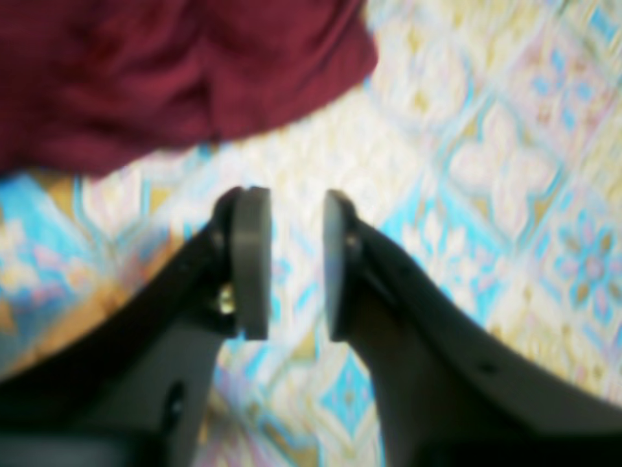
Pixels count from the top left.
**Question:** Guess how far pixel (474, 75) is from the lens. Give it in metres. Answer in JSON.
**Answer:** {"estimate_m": 0.255}

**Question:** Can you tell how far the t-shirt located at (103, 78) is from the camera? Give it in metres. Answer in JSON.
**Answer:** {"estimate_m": 0.172}

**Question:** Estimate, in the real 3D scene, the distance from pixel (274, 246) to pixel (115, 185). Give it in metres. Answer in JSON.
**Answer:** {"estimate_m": 0.085}

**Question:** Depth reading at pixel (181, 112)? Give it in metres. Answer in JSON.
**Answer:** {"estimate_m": 0.183}

